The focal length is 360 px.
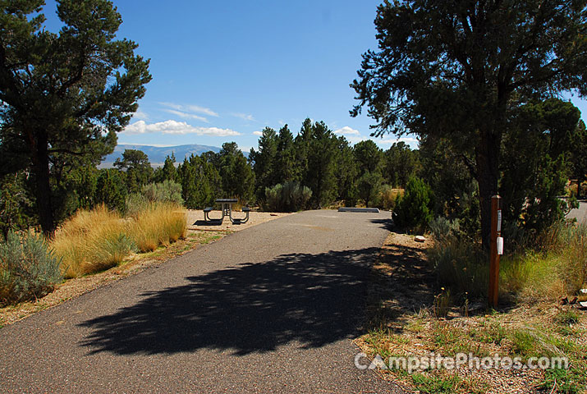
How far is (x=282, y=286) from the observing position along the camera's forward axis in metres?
5.23

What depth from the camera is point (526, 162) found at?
6.22 m

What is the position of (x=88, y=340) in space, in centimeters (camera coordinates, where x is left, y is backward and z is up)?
(200, -355, -140)

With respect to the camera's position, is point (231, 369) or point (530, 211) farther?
point (530, 211)

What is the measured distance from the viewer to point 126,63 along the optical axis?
1127 centimetres

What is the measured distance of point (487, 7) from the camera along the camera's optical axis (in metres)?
5.77

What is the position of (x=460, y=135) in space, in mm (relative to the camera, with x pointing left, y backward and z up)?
(-2593, -5660, 965)

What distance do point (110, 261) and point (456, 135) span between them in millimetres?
6320

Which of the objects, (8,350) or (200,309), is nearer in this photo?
(8,350)

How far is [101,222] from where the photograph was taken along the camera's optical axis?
7988mm

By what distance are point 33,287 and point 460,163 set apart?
867 centimetres

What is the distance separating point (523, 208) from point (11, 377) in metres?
7.49

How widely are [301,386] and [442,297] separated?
2.55 m

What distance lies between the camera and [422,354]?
10.5ft

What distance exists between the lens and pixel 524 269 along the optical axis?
15.7 ft

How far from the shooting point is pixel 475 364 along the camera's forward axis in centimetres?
294

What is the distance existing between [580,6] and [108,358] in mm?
7317

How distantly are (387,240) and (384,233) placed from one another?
113 cm

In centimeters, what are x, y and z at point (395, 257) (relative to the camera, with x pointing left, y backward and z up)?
(-211, -755, -125)

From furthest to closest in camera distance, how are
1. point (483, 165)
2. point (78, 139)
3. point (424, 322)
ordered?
point (78, 139) > point (483, 165) > point (424, 322)

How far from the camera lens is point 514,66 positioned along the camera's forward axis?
19.3ft

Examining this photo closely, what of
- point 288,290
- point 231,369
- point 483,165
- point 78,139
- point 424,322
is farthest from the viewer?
point 78,139
